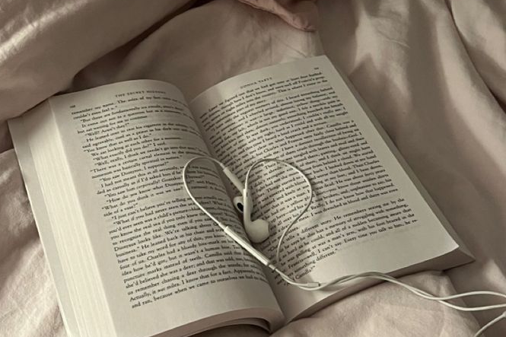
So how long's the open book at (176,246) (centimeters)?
Probably 25.3 centimeters.
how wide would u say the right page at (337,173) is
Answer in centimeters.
11.4 centimeters
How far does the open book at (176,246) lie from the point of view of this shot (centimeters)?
The open book at (176,246) sits about 68.8 centimeters away.
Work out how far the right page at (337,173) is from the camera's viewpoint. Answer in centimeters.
Approximately 74.9 centimeters.
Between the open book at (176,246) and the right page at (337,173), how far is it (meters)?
0.131 meters
